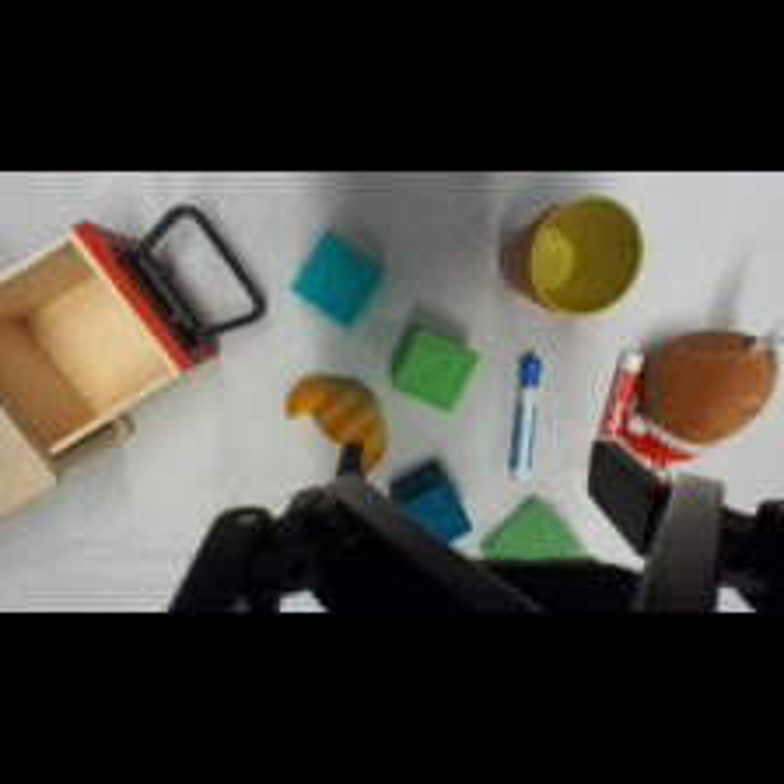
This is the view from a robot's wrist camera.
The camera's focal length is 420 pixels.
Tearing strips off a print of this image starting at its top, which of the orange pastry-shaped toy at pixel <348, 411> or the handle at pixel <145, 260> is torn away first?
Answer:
the handle
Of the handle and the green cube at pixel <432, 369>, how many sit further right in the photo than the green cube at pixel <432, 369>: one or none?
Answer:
none
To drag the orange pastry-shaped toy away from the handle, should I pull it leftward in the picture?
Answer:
no
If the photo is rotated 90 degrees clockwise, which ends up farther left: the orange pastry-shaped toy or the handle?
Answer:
the orange pastry-shaped toy
